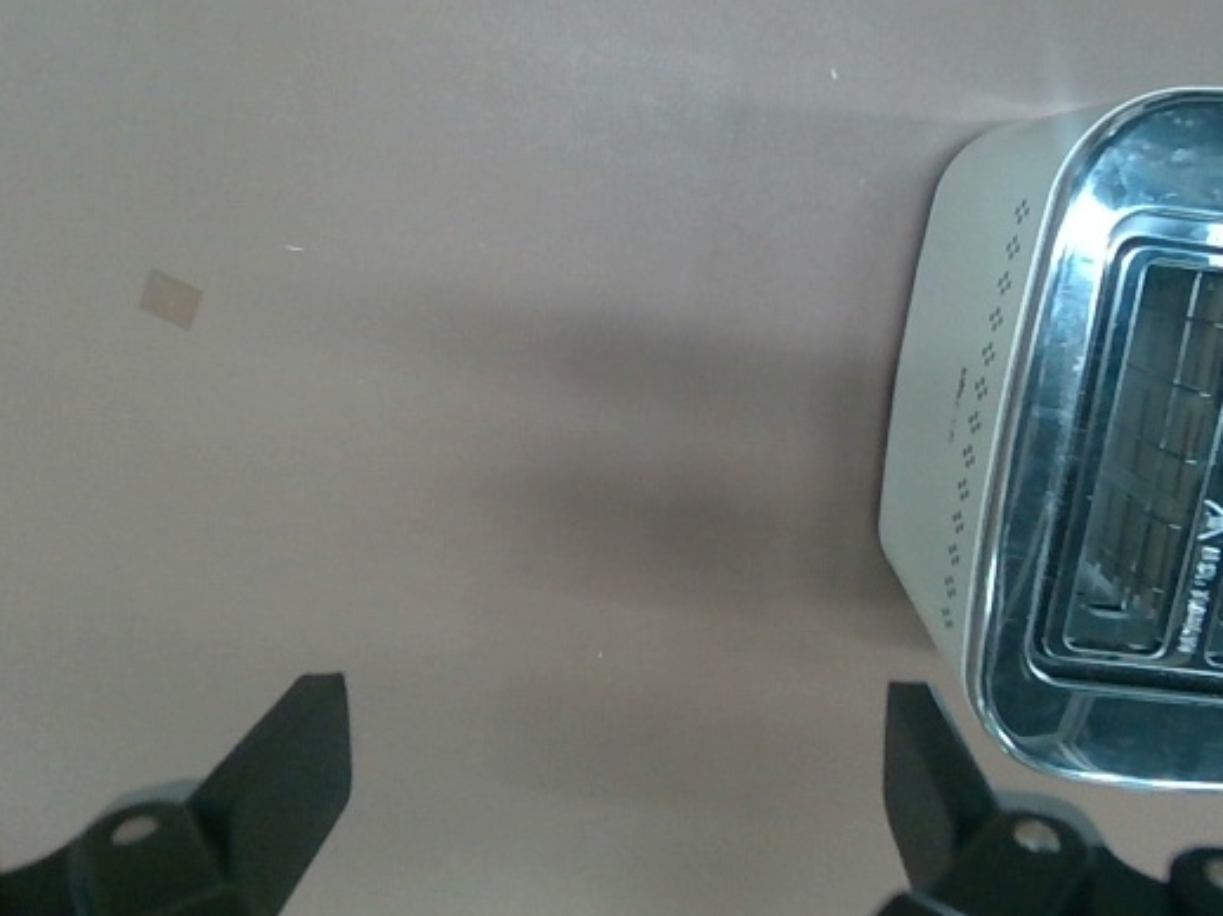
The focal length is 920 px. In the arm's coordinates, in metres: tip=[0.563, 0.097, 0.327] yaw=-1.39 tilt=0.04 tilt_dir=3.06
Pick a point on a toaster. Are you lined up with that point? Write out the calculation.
Toaster: pixel (1160, 482)
Spot straight below the gripper: (666, 382)
Gap right in the image ≈ 0.185 m
Gap up in the image ≈ -0.011 m
Image right, in the arm's axes = (cos(yaw), sin(yaw)) = (cos(-1.39), sin(-1.39)) = (0.180, -0.984)
Image up, in the arm's axes = (-sin(yaw), cos(yaw)) = (0.984, 0.180)
Move = gap right × image right + gap up × image up = 0.185 × (0.180, -0.984) + (-0.011) × (0.984, 0.180) = (0.022, -0.184) m
Goal = tip + move = (0.563, 0.097) + (0.022, -0.184) = (0.585, -0.087) m
Distance to move = √(0.022² + (-0.184)²) = 0.185 m
Lined up (within 0.02 m)? 0.185 ≥ 0.02, so no
